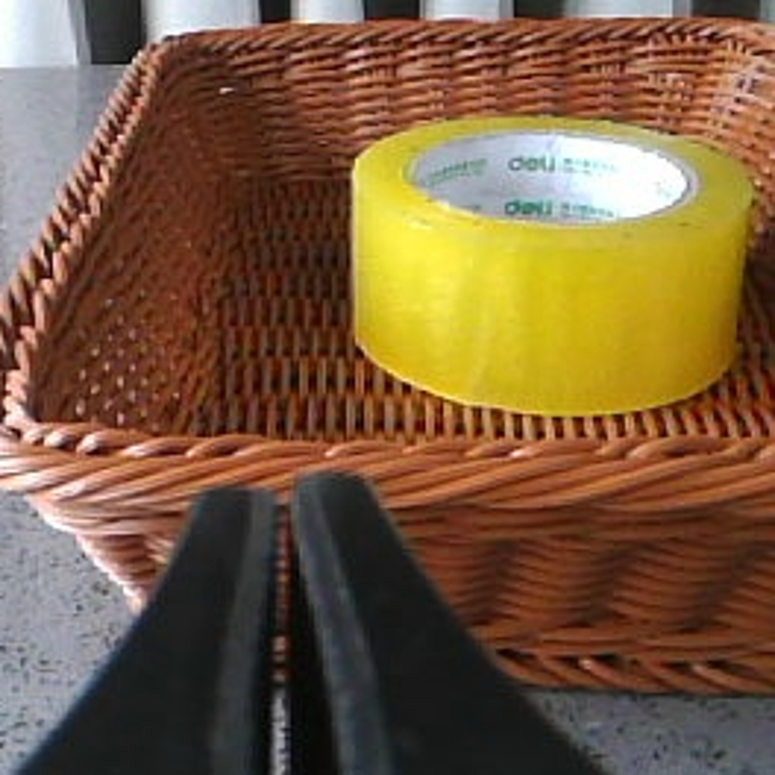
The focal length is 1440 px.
Prompt: How far is the tape from me, looking through this camera? (Unit: metres)
Response: 0.360 m.

Prompt: Let's figure out how wide the tape is. (Unit: metres)
Response: Probably around 0.104 m.

